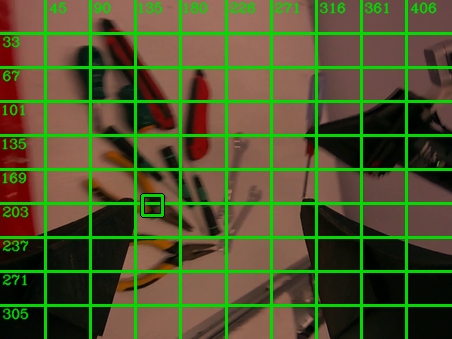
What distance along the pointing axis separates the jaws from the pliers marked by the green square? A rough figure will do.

0.11 meters.

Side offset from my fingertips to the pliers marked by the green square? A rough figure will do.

Left 0.09 meters.

